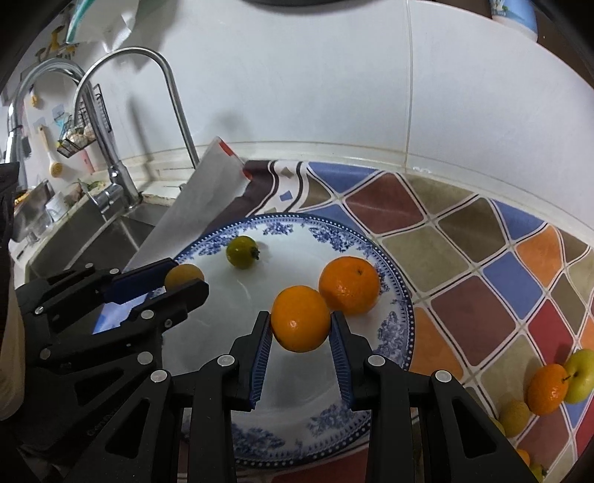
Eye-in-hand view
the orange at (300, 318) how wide roughly 2.9 centimetres
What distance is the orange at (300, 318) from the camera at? roughly 10.2 centimetres
